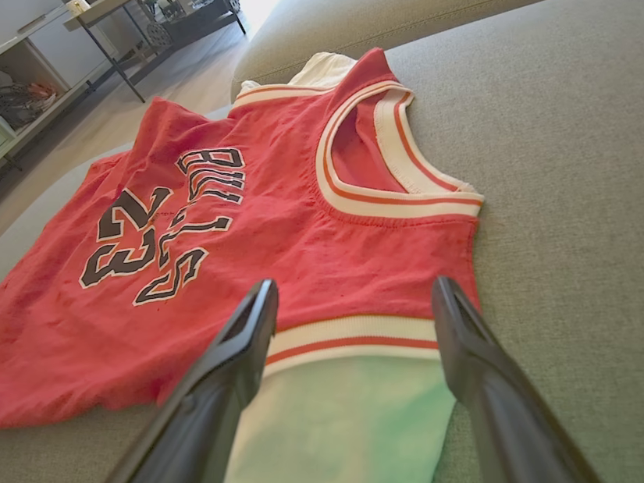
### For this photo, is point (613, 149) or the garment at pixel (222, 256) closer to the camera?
point (613, 149)

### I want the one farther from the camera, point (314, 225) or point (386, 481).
point (314, 225)

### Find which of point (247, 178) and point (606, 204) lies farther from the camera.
point (247, 178)

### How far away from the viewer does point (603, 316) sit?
approximately 5.7 inches

